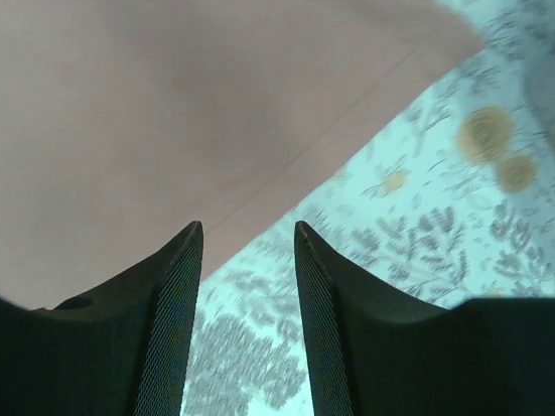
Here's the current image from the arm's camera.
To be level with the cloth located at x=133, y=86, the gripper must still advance 11.2 cm.
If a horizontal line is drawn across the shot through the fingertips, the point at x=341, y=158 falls above it.
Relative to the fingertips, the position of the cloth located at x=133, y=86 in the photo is higher.
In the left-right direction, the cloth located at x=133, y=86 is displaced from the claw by 6.9 cm left.
